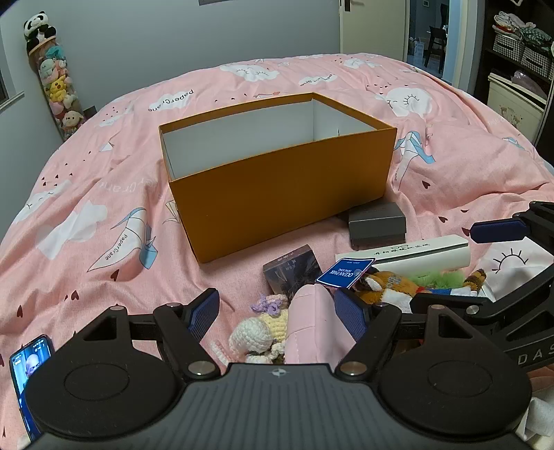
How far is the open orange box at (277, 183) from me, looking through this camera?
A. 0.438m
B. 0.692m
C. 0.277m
C
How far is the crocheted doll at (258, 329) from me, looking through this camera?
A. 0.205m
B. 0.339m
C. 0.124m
A
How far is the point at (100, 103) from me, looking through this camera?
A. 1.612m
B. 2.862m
A
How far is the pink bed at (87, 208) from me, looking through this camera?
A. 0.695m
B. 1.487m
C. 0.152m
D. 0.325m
D
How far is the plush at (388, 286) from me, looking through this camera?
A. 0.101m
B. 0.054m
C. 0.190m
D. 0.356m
C
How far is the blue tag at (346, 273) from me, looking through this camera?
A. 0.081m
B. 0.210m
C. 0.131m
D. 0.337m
B
